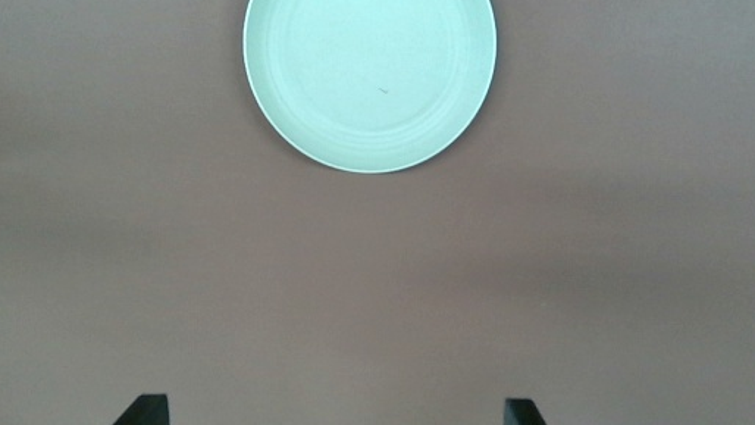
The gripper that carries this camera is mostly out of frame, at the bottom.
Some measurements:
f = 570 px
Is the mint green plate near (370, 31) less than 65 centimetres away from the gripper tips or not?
yes
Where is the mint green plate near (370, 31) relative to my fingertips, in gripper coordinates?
0.6 centimetres to the right, then 17.5 centimetres up, then 38.0 centimetres forward
